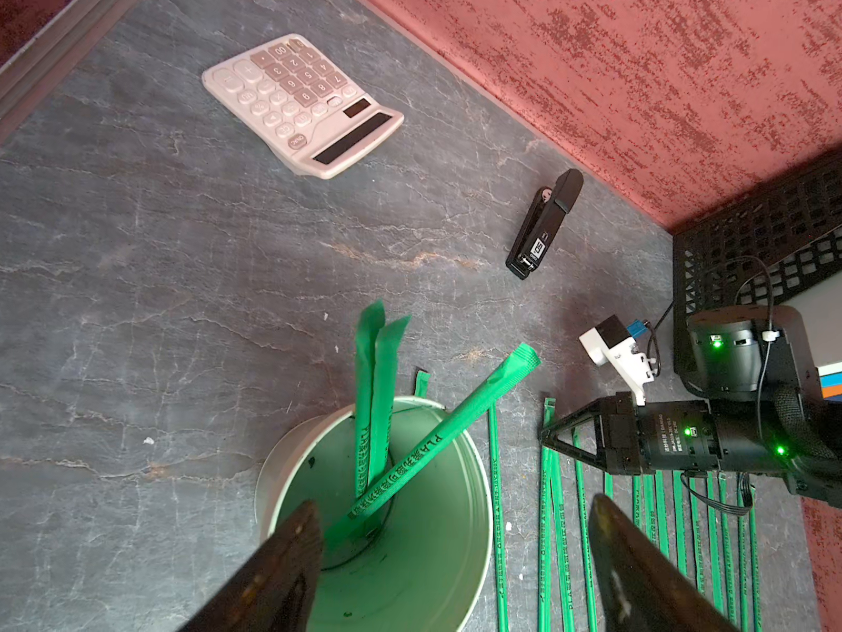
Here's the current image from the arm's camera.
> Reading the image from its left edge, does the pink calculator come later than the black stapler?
no
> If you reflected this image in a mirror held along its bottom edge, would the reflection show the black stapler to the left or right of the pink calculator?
right
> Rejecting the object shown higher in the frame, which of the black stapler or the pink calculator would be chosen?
the black stapler
